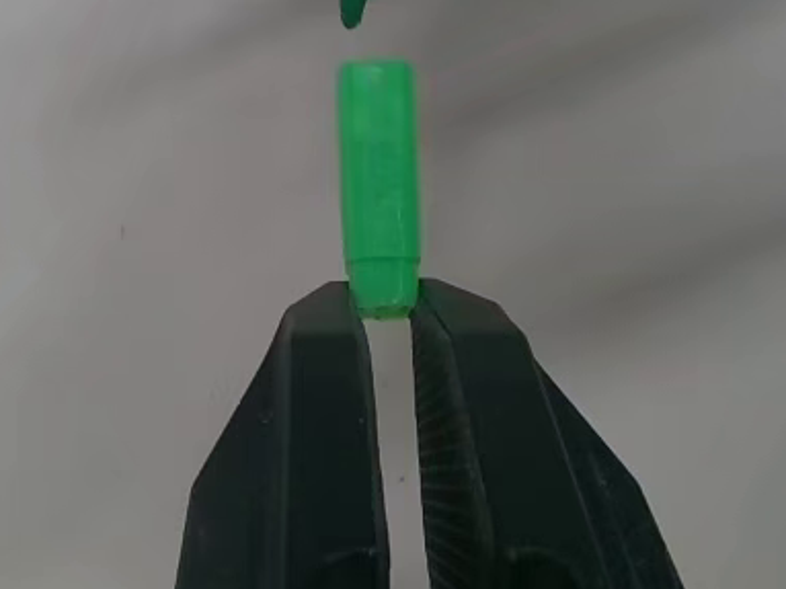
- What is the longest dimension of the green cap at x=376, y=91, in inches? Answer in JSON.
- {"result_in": 1.3}
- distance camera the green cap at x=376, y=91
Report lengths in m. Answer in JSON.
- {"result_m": 0.099}
